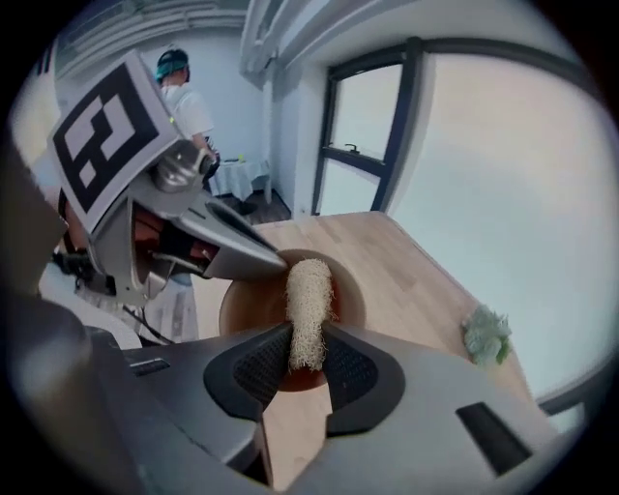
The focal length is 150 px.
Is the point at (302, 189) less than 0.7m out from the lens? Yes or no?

no

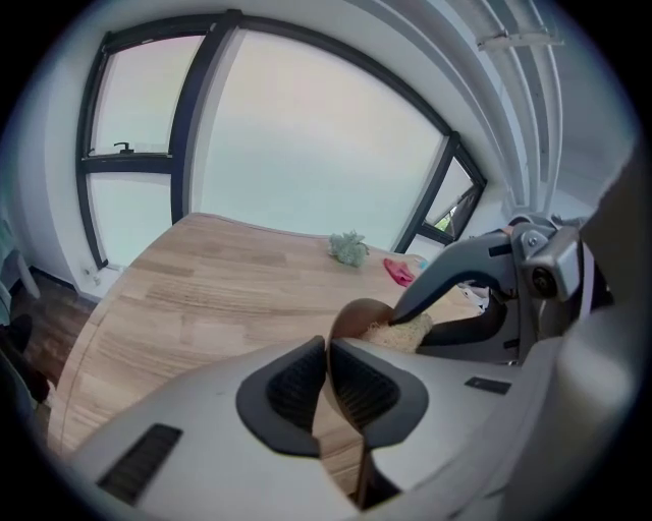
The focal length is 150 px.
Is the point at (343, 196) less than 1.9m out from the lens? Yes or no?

yes

